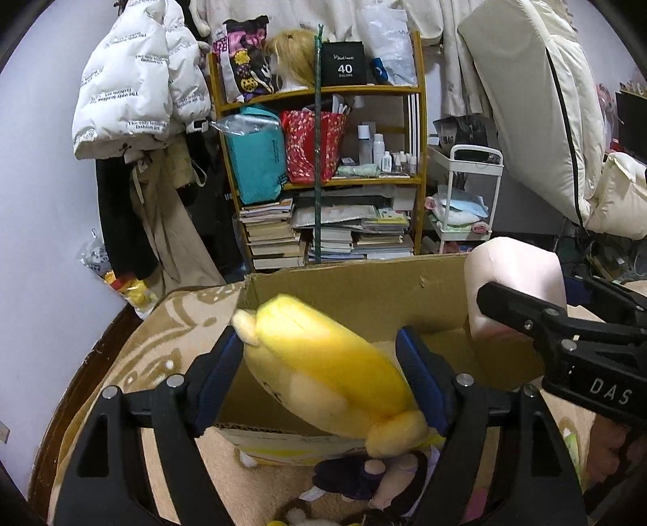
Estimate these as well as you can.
estimated depth of the yellow plush toy at (324,364):
8.7 centimeters
the open cardboard box at (364,283) camera distance:
23.2 centimeters
the pillow at (514,271) z-depth:
10.4 centimeters
depth at point (508,351):
17.9 centimeters
